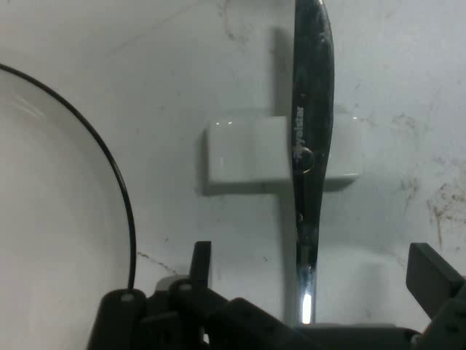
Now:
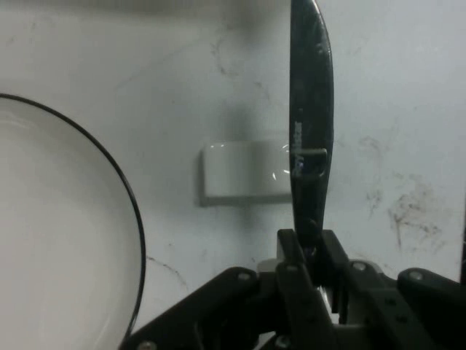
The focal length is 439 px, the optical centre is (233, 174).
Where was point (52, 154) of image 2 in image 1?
[30, 132]
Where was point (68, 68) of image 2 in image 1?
[51, 32]
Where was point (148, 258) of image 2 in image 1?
[140, 254]
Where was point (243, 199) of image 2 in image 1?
[254, 187]
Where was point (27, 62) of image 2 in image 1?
[3, 25]
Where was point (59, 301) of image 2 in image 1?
[35, 305]
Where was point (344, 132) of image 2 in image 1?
[375, 109]
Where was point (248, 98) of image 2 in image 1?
[261, 69]
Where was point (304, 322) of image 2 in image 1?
on the gripper
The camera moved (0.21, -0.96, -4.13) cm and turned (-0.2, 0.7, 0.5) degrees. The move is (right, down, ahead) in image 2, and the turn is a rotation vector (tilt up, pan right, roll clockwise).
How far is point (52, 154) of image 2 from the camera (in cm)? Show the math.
Same point in image 1: (30, 132)
Lens distortion: small
Without the rotation = (30, 132) rotated by (0.2, -0.7, -0.5) degrees = (23, 132)
Parallax in x = 23 − 52 = -29 px
Pixels from centre = 23 − 233 = -210 px
Depth = (focal length × move right − pixels from centre × move ahead) / parallax = (439 × 0.21 − (-210) × (-4.13)) / (-29) = (92.19 − 867.3) / (-29) = -775.11 / (-29) = 26.7 cm
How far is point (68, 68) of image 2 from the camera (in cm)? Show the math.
Same point in image 1: (51, 32)
Lens distortion: small
Without the rotation = (51, 32) rotated by (0.2, -0.7, -0.5) degrees = (43, 31)
Parallax in y = 31 − 68 = -37 px
Pixels from centre = 31 − 174 = -143 px
Depth = (focal length × move down − pixels from centre × move ahead) / parallax = (439 × (-0.96) − (-143) × (-4.13)) / (-37) = (-421.44 − 590.59) / (-37) = -1012.03 / (-37) = 27.4 cm
